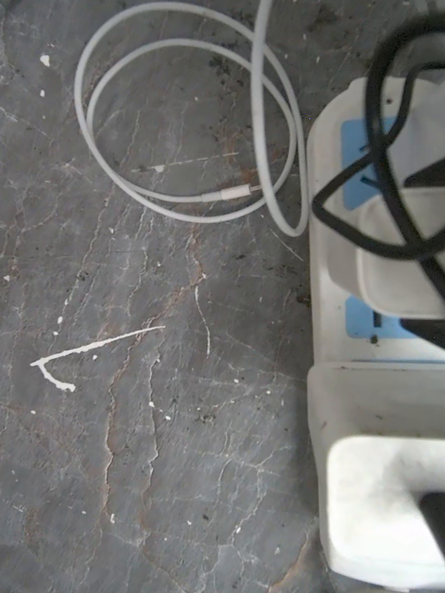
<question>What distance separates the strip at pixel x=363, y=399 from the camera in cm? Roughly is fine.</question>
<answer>12 centimeters.</answer>
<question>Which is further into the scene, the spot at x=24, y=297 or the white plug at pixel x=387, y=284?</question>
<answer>The spot at x=24, y=297.</answer>
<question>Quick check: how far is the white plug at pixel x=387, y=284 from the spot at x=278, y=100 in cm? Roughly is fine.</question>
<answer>12 centimeters.</answer>
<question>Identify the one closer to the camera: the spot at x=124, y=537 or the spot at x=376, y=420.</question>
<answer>The spot at x=376, y=420.</answer>
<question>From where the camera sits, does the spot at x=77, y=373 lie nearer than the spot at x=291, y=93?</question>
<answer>No.</answer>
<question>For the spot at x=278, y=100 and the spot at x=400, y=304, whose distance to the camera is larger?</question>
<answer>The spot at x=278, y=100.</answer>
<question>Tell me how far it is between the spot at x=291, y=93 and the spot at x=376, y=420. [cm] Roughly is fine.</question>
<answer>14 centimeters.</answer>
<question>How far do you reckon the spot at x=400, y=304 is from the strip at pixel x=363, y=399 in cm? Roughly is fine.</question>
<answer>5 centimeters.</answer>
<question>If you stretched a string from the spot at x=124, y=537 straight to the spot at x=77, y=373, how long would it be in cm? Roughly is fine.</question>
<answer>8 centimeters.</answer>
